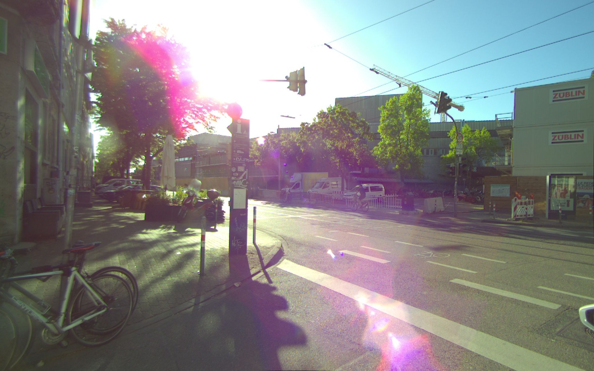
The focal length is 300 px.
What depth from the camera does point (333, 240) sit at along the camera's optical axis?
8677 millimetres

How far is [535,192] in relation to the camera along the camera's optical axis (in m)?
20.8

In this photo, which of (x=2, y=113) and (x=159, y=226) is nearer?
(x=2, y=113)

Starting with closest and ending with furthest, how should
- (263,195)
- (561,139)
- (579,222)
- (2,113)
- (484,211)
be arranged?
1. (2,113)
2. (579,222)
3. (484,211)
4. (561,139)
5. (263,195)

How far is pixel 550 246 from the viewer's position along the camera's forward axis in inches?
334

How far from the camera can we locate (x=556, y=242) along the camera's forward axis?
361 inches

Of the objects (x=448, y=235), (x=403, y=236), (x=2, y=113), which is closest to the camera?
(x=2, y=113)

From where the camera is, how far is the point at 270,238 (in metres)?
8.52

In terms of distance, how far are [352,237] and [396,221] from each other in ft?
16.7

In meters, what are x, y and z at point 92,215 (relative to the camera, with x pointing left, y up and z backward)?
(7.85, -1.00, -11.57)

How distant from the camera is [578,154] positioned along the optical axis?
20.6 metres

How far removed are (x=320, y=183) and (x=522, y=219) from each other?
2219 cm

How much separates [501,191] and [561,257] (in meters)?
17.5

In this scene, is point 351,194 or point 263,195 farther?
point 263,195

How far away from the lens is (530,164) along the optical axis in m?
22.1

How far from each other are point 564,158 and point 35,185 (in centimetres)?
2839

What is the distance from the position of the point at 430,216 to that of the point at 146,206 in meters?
14.3

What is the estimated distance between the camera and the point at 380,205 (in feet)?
83.3

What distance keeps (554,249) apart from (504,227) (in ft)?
16.5

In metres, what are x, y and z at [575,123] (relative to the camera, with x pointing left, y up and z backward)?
(-18.73, 4.19, -20.65)

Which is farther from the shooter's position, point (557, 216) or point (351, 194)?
point (351, 194)

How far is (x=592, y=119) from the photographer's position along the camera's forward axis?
20143mm

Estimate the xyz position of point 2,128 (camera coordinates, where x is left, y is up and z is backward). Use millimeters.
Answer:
(5357, 1032, -5503)
